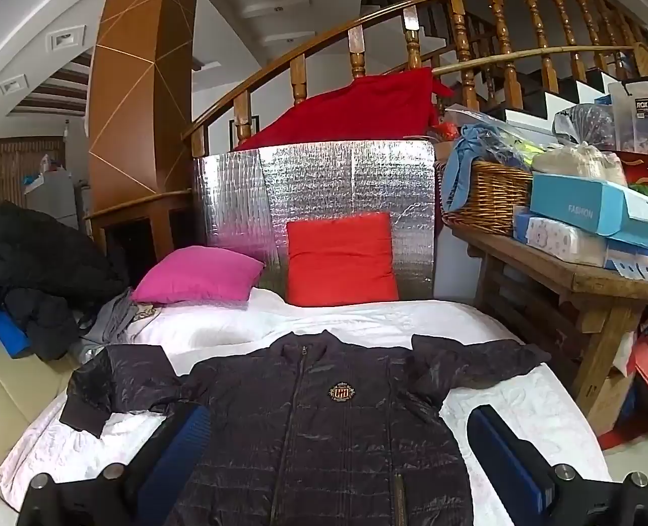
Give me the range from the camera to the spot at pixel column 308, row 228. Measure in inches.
48.6 in
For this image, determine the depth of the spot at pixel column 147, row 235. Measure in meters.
1.097 m
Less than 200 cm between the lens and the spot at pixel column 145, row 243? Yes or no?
yes
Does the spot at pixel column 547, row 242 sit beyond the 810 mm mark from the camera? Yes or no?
no
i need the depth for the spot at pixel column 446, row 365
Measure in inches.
18.1 in
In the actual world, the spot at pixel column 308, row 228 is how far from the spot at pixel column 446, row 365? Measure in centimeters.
87.3 cm
